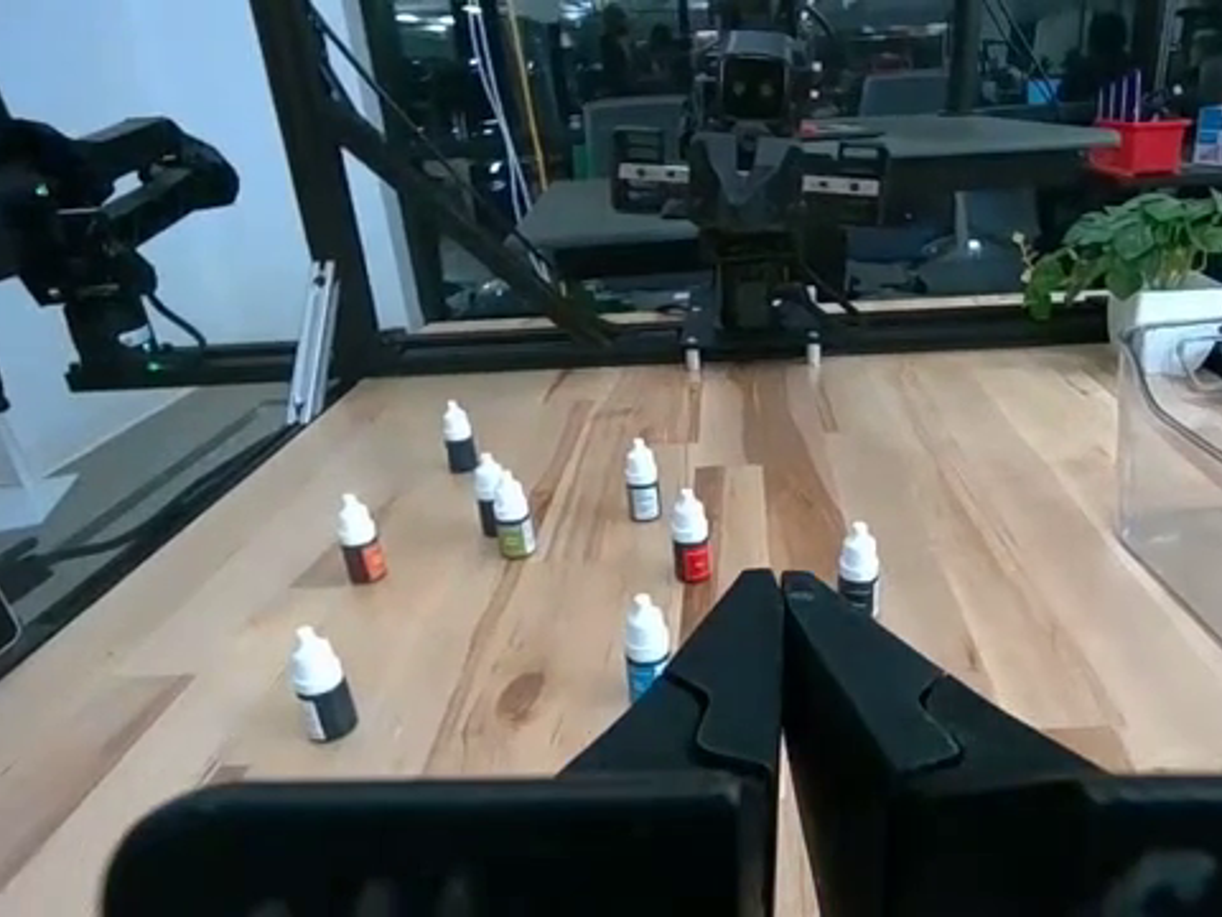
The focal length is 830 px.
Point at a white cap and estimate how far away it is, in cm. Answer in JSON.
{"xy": [645, 622], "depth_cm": 33.0}
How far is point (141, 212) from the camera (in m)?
0.762
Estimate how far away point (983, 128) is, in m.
1.271
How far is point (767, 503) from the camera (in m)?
0.499
